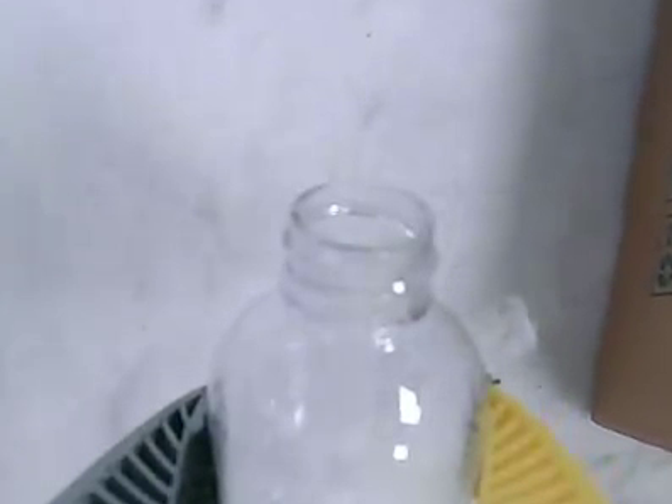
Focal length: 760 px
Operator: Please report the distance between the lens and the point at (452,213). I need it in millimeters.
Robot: Approx. 197 mm
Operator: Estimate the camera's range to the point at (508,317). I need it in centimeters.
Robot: Approx. 19.5 cm
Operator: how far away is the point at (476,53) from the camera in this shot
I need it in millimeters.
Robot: Approx. 202 mm
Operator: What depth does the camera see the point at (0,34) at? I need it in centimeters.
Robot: Approx. 19.2 cm
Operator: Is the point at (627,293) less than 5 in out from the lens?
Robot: No
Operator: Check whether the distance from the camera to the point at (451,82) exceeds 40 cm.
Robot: No
